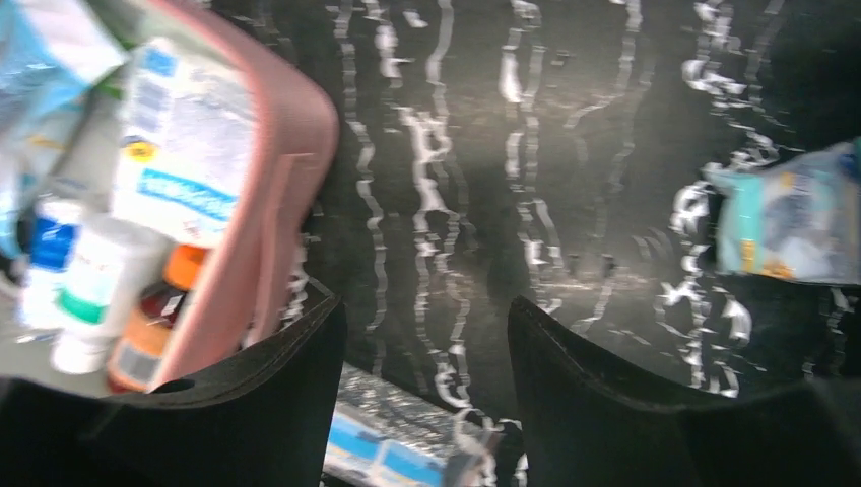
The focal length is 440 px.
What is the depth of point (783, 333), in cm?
25.9
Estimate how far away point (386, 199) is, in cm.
27.1
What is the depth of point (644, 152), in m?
0.25
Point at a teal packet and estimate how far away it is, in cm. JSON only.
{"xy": [787, 223], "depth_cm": 22.8}
